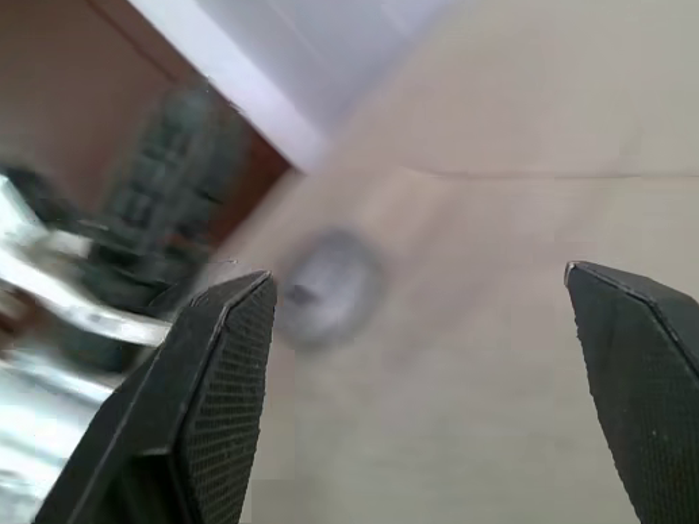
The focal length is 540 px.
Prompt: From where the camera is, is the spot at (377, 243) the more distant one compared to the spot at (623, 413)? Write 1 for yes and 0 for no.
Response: 1

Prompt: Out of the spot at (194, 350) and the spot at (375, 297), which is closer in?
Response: spot at (194, 350)

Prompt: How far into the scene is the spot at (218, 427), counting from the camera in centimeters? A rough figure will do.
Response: 7

